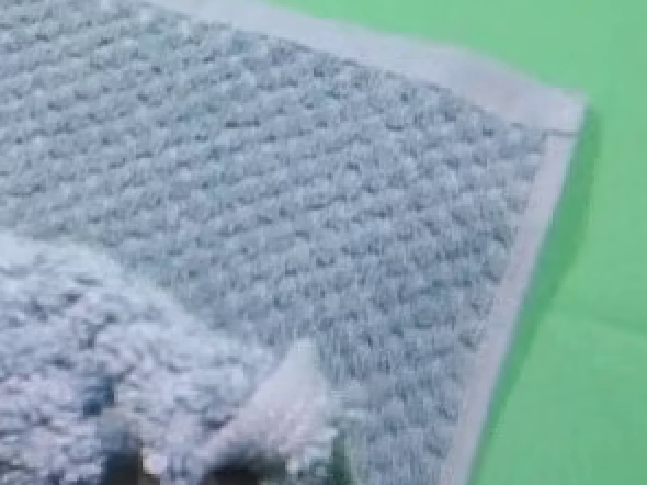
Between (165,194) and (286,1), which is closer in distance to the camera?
(165,194)

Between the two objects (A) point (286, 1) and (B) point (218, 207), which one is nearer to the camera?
(B) point (218, 207)

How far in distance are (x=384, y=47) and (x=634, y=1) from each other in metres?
0.071

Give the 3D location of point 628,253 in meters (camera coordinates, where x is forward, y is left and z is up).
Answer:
(0.293, -0.077, -0.003)

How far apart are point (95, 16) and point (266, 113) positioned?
5.5 centimetres

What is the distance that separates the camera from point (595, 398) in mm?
280

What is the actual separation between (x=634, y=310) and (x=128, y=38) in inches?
5.93

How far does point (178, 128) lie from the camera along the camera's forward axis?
0.284 metres

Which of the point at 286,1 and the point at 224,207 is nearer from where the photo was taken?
the point at 224,207

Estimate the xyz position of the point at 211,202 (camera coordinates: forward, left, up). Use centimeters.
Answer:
(27.5, 2.8, 1.0)

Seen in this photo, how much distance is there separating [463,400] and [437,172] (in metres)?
0.060

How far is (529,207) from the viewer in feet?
0.953

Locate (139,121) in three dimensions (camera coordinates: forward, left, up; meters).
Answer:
(0.283, 0.049, 0.032)

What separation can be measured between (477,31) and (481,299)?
0.080 metres

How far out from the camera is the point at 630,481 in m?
0.274

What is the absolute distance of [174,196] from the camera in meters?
0.274

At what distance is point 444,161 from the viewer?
11.47 inches

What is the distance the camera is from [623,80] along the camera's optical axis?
0.309 metres

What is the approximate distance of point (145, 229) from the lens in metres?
0.269

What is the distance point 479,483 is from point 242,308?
0.072 meters

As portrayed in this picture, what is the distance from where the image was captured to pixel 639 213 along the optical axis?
0.296 meters
